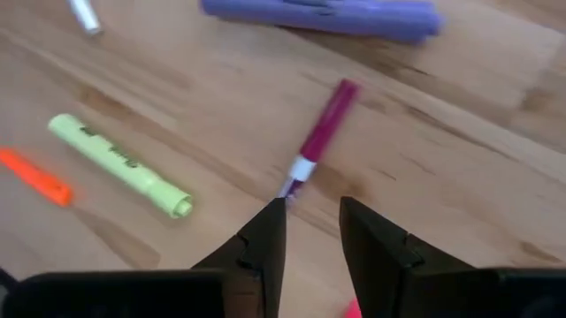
Query: width of the light green highlighter at (x=72, y=131), in mm? Answer in JSON.
Result: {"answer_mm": 16}
Query: checking depth order, the red marker at (x=340, y=102) or the light green highlighter at (x=72, y=131) nearer the camera? Answer in JSON.
Result: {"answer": "red marker"}
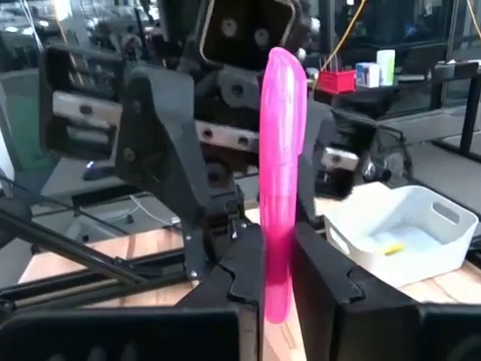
Query: width of the pink marker at (x=284, y=96), in mm? Answer in JSON.
Result: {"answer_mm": 11}
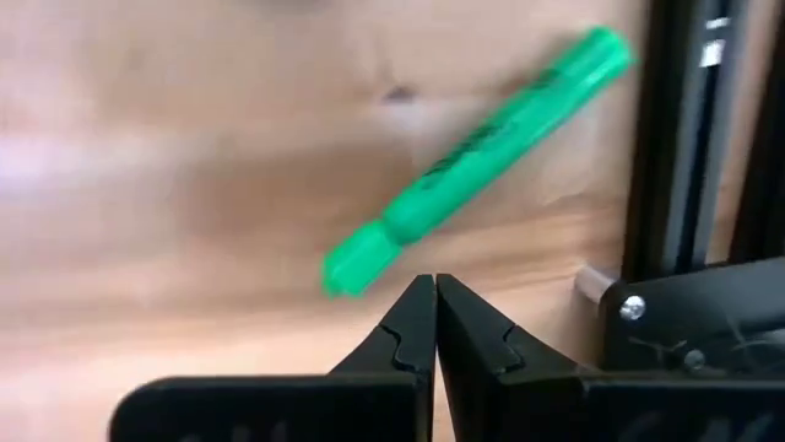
Query: width of the green marker at (x=597, y=59), in mm? Answer in JSON.
Result: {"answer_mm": 16}
